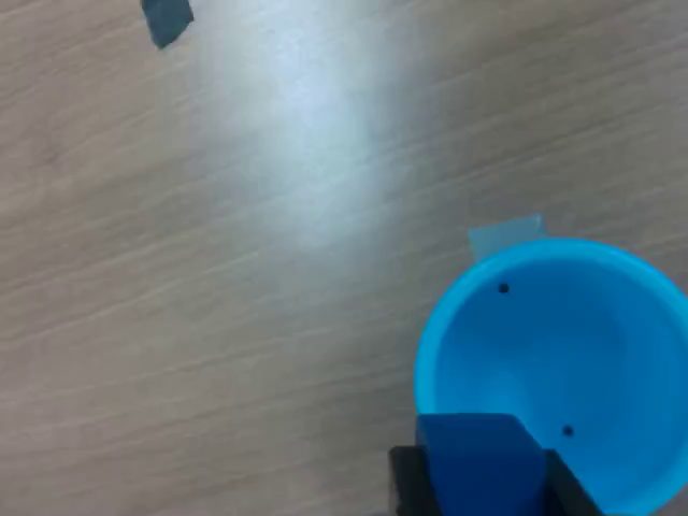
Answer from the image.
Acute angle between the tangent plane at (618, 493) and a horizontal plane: 89 deg
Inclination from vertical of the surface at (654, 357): 7 deg
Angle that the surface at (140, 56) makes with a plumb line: 90 deg
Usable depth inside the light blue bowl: 3 in
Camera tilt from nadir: 9 deg
